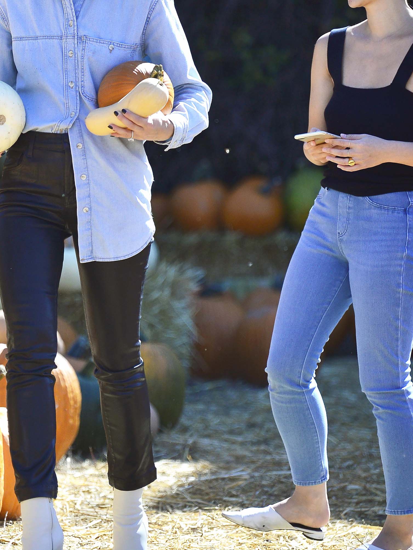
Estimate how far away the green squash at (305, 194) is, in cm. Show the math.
Opposite edges: (316, 166), (290, 226)
Actual span ≈ 38.6 cm
Span in the image = √((316 - 290)² + (226 - 166)²) = 65 px
Focal length ≈ 2060 px
Distance = focal length × actual span / span in the image = 2060 × 38.6 / 65 = 1223.3 cm
